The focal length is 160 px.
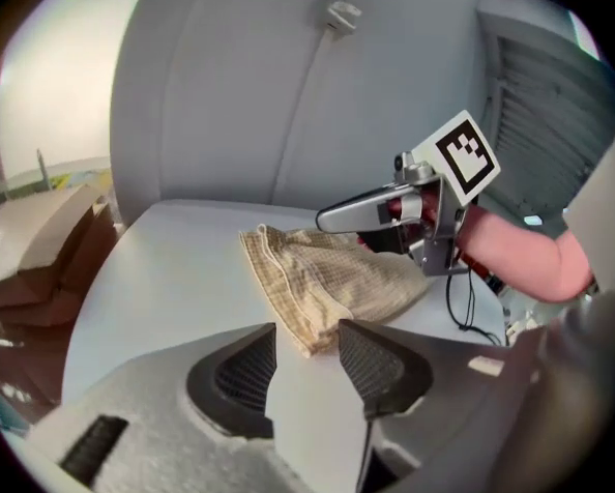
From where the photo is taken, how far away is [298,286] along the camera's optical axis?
19.0 centimetres

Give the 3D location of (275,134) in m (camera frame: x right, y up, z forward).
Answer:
(-0.067, 0.246, 0.296)

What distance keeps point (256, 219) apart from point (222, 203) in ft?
0.284

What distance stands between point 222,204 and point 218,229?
9.5 cm

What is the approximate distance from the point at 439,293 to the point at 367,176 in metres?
0.443

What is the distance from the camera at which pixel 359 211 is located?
144 mm

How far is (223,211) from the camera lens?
0.889ft

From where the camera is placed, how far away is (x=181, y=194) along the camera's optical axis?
26.2cm

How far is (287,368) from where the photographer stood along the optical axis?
0.113 metres

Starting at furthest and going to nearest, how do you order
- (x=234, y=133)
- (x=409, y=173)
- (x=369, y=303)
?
(x=234, y=133), (x=369, y=303), (x=409, y=173)

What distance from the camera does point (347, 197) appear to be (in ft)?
1.790

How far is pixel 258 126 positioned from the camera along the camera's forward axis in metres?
0.268

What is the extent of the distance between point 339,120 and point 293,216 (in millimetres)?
286

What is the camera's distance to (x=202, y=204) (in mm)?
266

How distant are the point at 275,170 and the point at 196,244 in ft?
0.850

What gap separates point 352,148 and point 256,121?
292mm

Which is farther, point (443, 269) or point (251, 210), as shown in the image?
point (251, 210)

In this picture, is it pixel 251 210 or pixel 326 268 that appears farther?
pixel 251 210

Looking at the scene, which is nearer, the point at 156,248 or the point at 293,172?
the point at 156,248

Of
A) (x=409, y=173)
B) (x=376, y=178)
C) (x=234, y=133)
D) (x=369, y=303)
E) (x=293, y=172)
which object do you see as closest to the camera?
(x=409, y=173)

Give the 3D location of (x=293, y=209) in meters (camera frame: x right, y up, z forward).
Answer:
(-0.035, 0.093, 0.388)

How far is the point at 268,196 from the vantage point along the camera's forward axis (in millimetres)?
388

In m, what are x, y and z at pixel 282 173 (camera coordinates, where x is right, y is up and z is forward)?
(-0.062, 0.182, 0.367)
